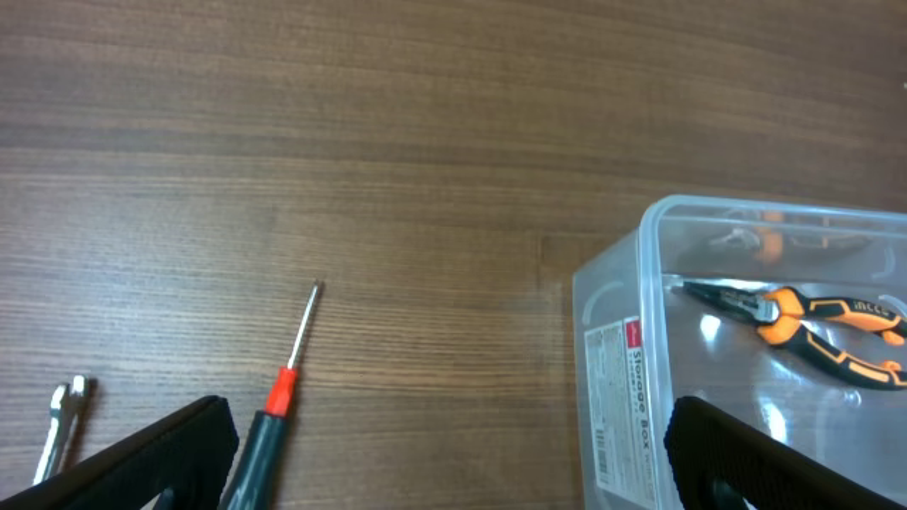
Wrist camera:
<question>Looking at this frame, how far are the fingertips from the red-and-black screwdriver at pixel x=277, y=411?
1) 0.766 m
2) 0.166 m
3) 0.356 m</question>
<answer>2) 0.166 m</answer>
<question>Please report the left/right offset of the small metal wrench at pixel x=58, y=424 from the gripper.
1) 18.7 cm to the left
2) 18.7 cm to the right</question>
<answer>1) 18.7 cm to the left</answer>
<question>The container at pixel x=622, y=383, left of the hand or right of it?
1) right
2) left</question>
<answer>1) right</answer>
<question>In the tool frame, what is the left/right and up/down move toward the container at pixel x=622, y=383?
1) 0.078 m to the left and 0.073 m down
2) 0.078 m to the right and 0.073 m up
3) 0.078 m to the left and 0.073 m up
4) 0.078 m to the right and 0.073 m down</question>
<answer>4) 0.078 m to the right and 0.073 m down</answer>
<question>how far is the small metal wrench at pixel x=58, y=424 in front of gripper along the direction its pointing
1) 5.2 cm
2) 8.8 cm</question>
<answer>2) 8.8 cm</answer>
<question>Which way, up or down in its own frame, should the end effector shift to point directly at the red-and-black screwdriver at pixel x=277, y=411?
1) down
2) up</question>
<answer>1) down</answer>
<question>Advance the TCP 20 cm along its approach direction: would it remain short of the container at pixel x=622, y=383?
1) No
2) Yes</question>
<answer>1) No</answer>
